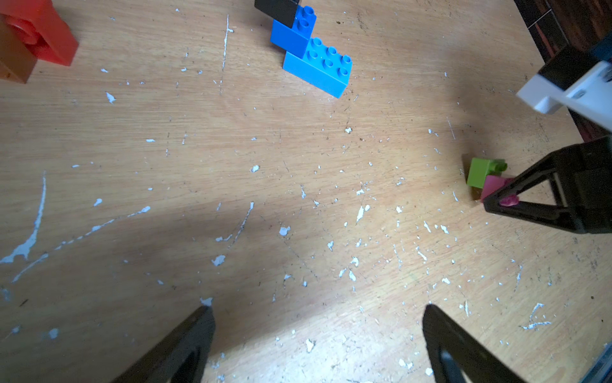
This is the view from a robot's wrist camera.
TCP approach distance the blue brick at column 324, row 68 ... 7 inches
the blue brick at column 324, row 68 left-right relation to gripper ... right
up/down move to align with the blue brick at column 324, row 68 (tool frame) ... 4 inches up
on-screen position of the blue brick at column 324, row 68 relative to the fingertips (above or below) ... above
